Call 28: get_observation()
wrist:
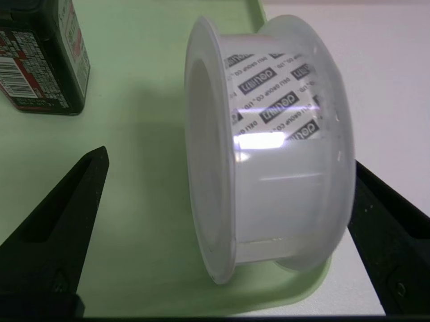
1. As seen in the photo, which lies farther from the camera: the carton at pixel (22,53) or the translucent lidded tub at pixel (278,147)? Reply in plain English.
The carton is more distant.
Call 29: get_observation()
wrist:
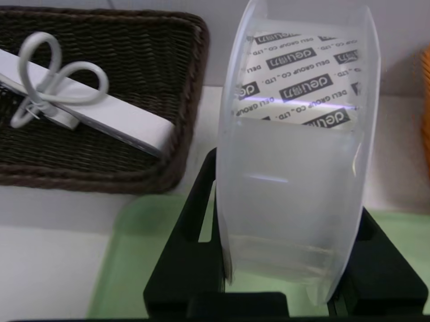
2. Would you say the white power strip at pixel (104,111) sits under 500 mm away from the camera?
Yes
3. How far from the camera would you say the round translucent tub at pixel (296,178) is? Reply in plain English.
I'd say 62 mm.
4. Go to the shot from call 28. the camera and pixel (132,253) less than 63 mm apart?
No
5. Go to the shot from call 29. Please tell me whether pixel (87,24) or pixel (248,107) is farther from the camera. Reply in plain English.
Pixel (87,24) is the more distant one.
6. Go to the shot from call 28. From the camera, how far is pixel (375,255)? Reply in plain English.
Pixel (375,255) sits about 91 mm away.
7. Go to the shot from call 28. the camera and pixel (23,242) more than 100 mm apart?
No
